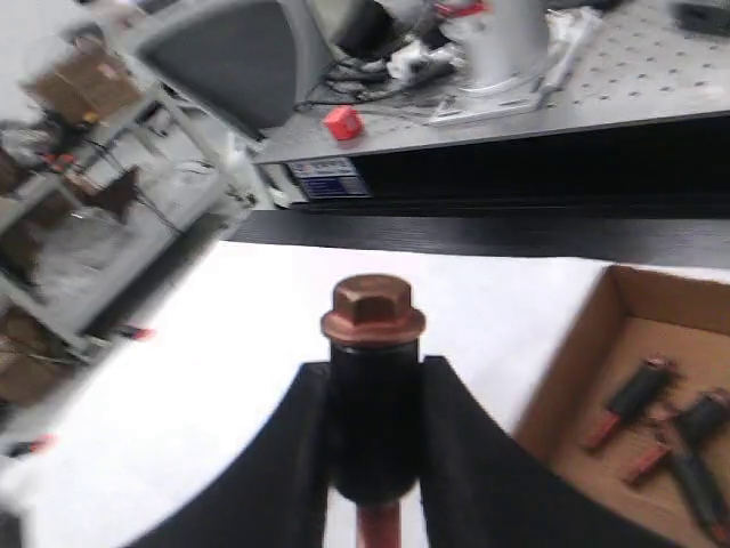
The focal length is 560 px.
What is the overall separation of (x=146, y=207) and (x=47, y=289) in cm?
53.7

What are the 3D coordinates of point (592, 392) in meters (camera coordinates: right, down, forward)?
(0.131, 0.083, 0.328)

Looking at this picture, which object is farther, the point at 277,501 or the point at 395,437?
the point at 395,437

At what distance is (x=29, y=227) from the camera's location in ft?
8.06

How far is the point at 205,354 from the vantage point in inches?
20.31

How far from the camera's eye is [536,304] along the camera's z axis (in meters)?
0.40

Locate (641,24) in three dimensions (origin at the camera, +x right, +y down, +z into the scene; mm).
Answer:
(238, -195, 491)

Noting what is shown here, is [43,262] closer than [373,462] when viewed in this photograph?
No

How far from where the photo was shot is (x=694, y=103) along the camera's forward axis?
397 mm

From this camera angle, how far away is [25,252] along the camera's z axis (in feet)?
7.90

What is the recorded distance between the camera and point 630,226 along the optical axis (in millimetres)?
422

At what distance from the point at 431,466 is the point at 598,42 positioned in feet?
1.63

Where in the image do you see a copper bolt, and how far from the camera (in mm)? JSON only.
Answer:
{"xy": [373, 312], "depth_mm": 104}

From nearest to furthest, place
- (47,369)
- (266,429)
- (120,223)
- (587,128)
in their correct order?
(266,429) → (587,128) → (47,369) → (120,223)

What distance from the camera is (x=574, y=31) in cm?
53.2

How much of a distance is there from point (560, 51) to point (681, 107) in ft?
0.50

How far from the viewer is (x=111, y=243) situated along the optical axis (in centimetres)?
248.2

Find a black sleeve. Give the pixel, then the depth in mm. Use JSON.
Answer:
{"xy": [373, 424], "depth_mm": 107}

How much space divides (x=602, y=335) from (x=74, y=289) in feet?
7.96
